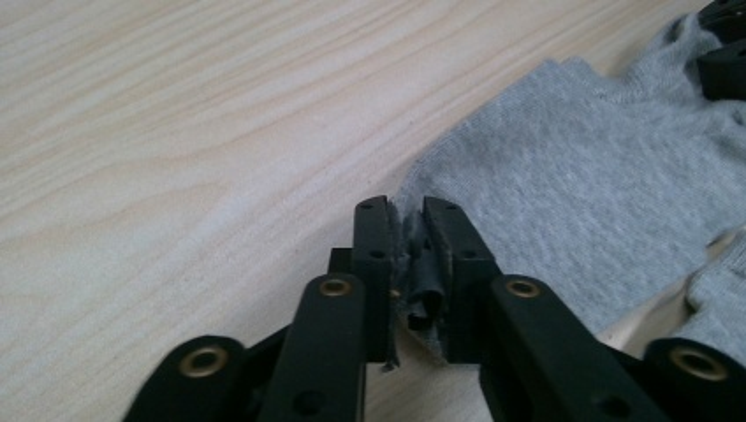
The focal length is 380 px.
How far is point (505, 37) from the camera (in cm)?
15.8
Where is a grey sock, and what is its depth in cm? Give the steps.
Location: (588, 169)
Edges: (524, 79), (667, 284)
Size in pixels = sqrt((667 - 524)^2 + (284 - 79)^2) = 250 px
Real size: about 7.6 cm
Distance = focal length * real size / size in pixels = 380 * 7.6 / 250 = 11.6 cm
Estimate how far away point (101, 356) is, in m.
0.102
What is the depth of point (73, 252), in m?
0.113
